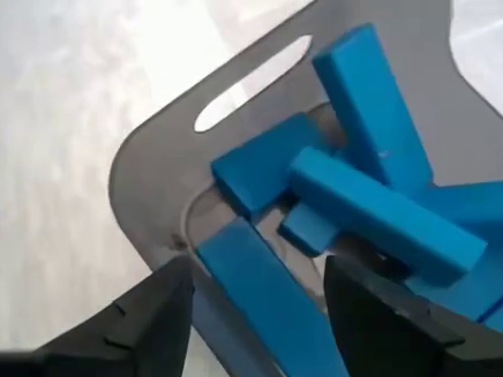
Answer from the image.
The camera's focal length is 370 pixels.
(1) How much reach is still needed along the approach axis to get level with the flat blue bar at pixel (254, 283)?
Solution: 4.5 centimetres
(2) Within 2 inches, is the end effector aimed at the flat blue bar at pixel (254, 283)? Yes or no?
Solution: yes
